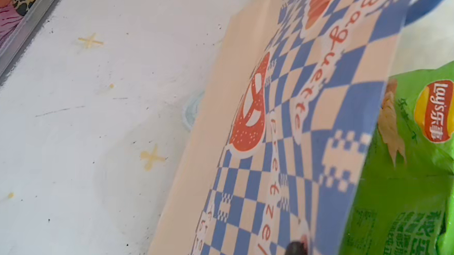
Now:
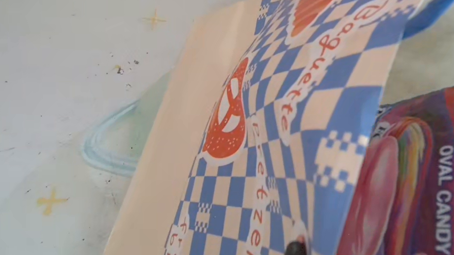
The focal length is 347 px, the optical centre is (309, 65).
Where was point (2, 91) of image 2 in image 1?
[123, 42]
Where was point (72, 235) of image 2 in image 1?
[166, 194]
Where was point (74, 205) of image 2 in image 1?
[171, 166]
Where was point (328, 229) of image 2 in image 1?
moved
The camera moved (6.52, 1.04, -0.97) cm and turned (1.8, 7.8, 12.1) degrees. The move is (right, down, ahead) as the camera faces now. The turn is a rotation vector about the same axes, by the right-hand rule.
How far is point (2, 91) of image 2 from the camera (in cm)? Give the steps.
Match in image 1: (123, 42)
Lens distortion: small
With the camera's turn undone = (123, 42) rotated by (-1.8, -7.8, -12.1) degrees = (58, 100)
Disparity in x = 58 - 2 = 56 px
Pixels from centre = 58 - 309 = -251 px
Depth = (focal length · move right - pixels from centre · move ahead) / disparity = (347 · 6.52 - (-251) · (-0.97)) / 56 = (2262.44 - 243.47) / 56 = 2018.97 / 56 = 36.1 cm
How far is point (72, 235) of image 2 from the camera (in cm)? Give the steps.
Match in image 1: (166, 194)
Lens distortion: small, but non-square pixels can throw off triangulation
Depth by eye ≈ 31.7 cm
